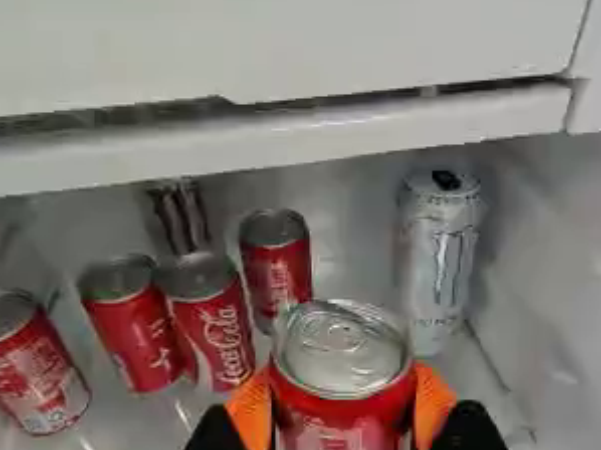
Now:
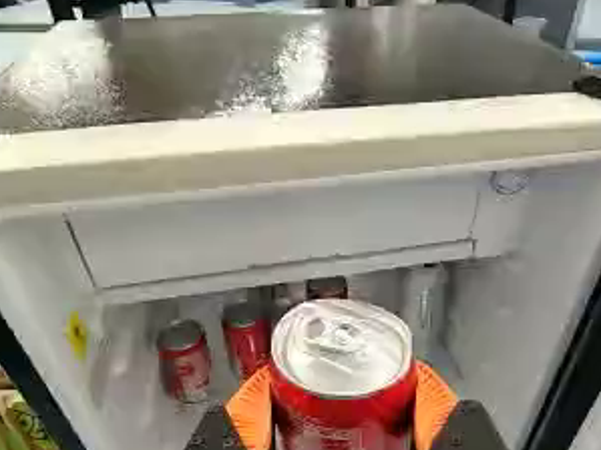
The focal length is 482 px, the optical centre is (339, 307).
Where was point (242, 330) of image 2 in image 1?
[116, 307]
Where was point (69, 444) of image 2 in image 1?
out of view
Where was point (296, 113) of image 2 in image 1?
out of view
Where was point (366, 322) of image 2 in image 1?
moved
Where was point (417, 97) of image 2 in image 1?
out of view
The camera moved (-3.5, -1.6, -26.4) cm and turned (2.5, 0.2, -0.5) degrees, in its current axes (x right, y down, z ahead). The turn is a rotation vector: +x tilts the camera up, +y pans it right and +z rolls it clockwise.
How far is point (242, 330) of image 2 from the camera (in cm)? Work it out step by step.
Match in image 1: (116, 307)
Lens distortion: small
Without the rotation = (116, 307) rotated by (-2.5, -0.2, 0.5) degrees = (114, 326)
Disparity in x = 114 - 242 = -128 px
Pixels from centre = 114 - 339 = -225 px
Depth = (focal length * move right - pixels from centre * move ahead) / disparity = (482 * (-3.5) - (-225) * (-26.4)) / (-128) = (-1687 - 5940) / (-128) = -7627 / (-128) = 59.6 cm
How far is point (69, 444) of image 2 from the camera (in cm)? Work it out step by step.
Match in image 1: out of view, so can't triangulate
Depth by eye ≈ 38.6 cm
